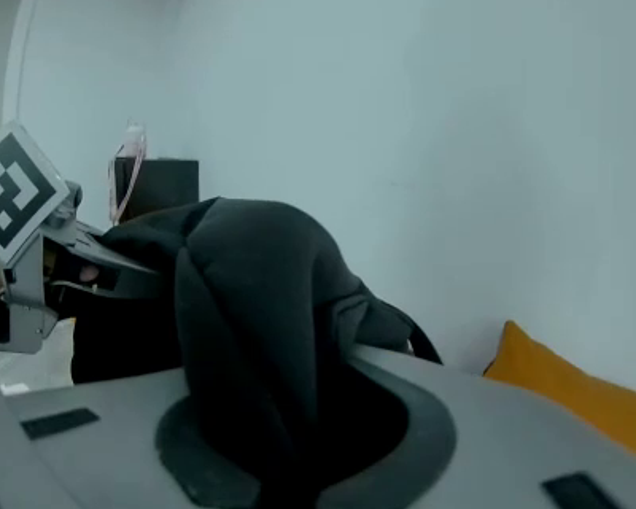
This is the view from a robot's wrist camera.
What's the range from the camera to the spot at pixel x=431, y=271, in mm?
468 mm
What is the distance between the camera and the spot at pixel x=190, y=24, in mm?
887 mm
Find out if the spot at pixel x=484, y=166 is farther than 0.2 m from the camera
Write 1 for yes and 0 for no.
1
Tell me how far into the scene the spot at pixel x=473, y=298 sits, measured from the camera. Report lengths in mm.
424 mm
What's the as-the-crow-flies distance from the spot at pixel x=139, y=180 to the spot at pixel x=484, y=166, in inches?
47.8 in
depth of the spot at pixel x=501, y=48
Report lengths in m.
0.262 m
